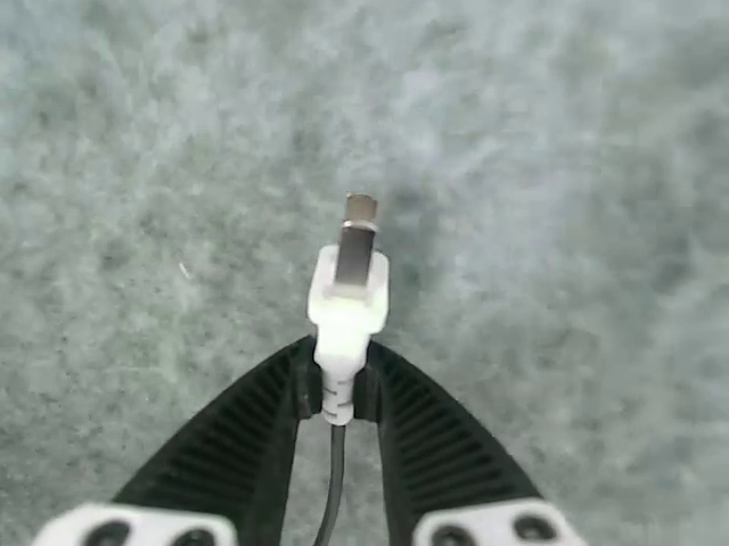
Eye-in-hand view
which nearer the surface at x=628, y=402 or the surface at x=172, y=225 ... surface at x=172, y=225
nearest to cam (the surface at x=481, y=501|the surface at x=666, y=448) ... surface at x=481, y=501
est. distance the surface at x=375, y=478 to the surface at x=172, y=225 (centimeters) ... 9.2
dist the surface at x=636, y=482 to the surface at x=666, y=448 (centimeters) ... 1.5
the surface at x=375, y=478 z distance from camera (centimeters) ... 15.2
range to the surface at x=152, y=396 (centimeters) ... 13.8
